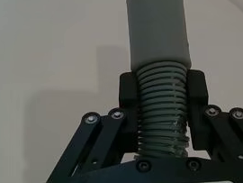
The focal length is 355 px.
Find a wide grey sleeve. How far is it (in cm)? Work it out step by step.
Position in the image: (157, 24)
Endpoints: (128, 28), (185, 24)
Apparent size = √((185 − 128)² + (28 − 24)²) = 57 px
Real size ≈ 2.9 cm
Distance = focal length × real size / apparent size = 355 × 2.9 / 57 = 18.1 cm
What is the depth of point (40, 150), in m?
0.268
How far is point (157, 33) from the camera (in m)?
0.170
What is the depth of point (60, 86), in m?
0.310
